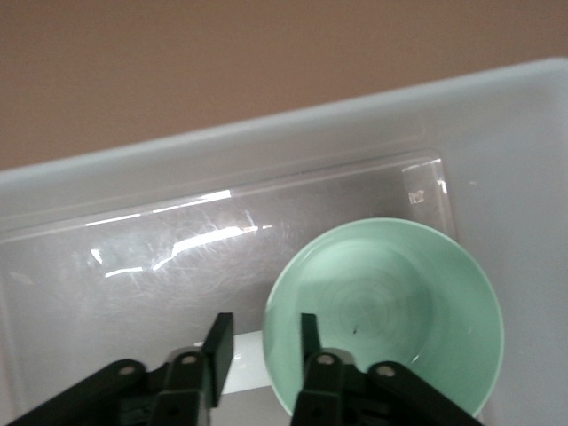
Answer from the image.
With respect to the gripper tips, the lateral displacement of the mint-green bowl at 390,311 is 7.6 cm right.
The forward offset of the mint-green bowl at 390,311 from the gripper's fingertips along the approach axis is 5.2 cm.
